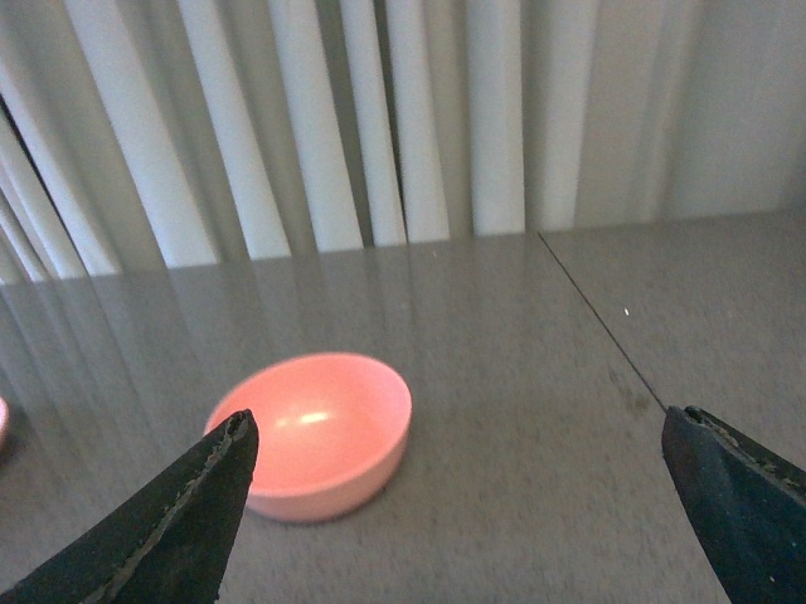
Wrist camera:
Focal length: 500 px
side-to-side offset of the bowl near (331, 412) from fingertips
[m] The lateral move that lines the hand up with the bowl near (331, 412) is 0.07 m to the left.
How far should I advance the hand so its fingertips are level with the bowl near (331, 412) (m)? Along where the gripper points, the separation between its tips and the bowl near (331, 412) is 0.23 m.
